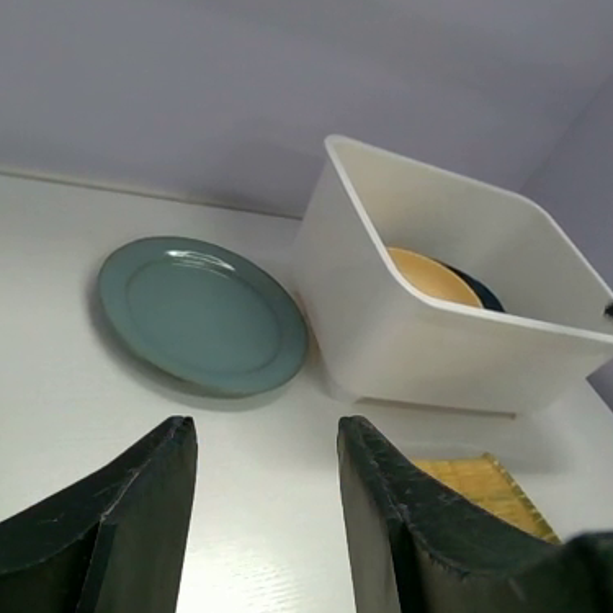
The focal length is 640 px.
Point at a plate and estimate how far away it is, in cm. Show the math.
Position in the image: (192, 306)
Edge pixels: (105, 265), (301, 363)
Apparent span = √((301 − 105)² + (363 − 265)²) = 219 px
Physical span ≈ 21.5 cm
Distance = focal length × physical span ÷ apparent span = 640 × 21.5 ÷ 219 = 62.8 cm
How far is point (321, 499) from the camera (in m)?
0.555
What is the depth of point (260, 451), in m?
0.564
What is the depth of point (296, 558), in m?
0.504
